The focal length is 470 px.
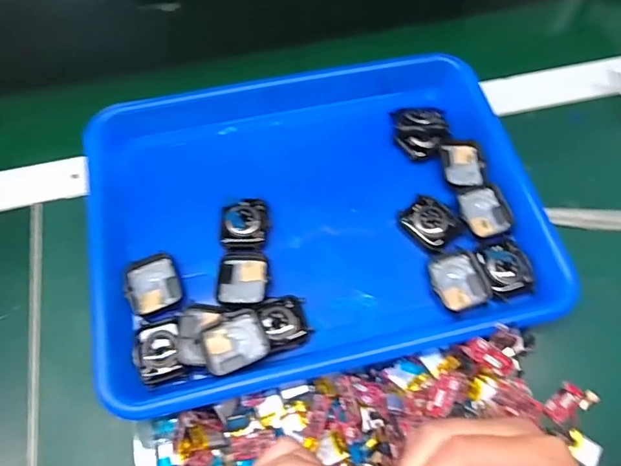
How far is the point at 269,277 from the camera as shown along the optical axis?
0.342m

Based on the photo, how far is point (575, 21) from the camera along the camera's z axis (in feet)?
3.038

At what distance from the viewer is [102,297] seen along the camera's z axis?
1.051ft

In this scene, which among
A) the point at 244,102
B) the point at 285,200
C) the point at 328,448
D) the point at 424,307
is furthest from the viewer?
the point at 244,102

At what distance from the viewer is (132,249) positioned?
1.151ft

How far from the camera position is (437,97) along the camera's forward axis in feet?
1.369

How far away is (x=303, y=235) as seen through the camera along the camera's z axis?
36.1 cm

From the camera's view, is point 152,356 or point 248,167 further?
point 248,167

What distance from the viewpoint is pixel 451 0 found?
167.6 centimetres

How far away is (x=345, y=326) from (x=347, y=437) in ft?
0.236

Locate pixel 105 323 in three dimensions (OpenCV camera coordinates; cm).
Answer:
(-13.7, 6.0, 31.4)

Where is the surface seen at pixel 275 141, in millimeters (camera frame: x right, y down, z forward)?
(-31, -81, 415)

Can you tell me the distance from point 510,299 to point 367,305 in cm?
10.2

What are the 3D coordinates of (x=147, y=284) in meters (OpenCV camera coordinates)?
(-0.118, 0.037, 0.343)

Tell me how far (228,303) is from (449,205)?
0.183 meters

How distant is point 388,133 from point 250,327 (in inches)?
8.02

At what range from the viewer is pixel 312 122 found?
43.0cm

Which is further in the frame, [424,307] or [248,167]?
[248,167]

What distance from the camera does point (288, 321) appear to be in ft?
1.068

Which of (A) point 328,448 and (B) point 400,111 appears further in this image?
(B) point 400,111

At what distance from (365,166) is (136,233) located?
0.190 m

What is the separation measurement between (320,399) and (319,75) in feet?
0.929

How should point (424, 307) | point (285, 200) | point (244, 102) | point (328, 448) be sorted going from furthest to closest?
point (244, 102), point (285, 200), point (424, 307), point (328, 448)
